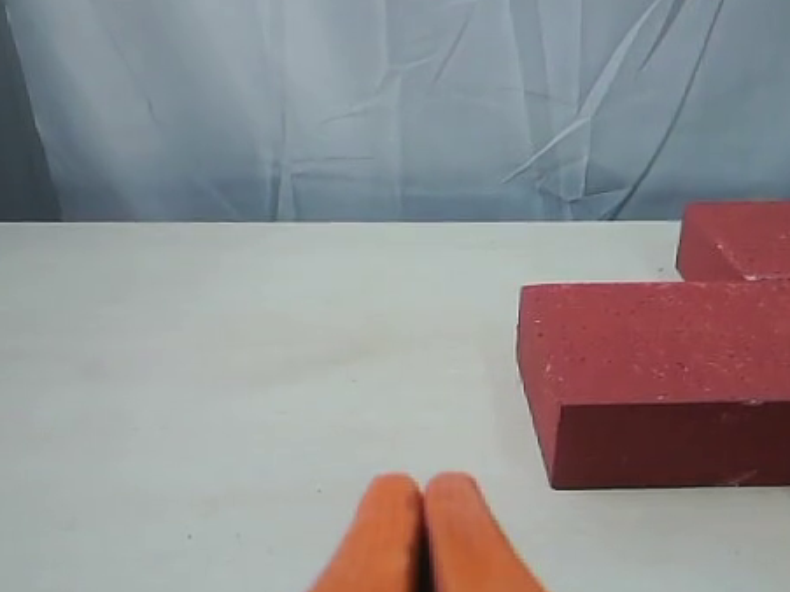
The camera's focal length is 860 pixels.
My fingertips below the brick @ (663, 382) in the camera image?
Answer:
yes
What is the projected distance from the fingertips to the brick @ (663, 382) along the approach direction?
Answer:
0.265 meters
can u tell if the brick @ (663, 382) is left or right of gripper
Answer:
right
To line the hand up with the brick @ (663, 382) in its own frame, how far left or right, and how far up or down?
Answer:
right 0.115 meters, down 0.100 meters
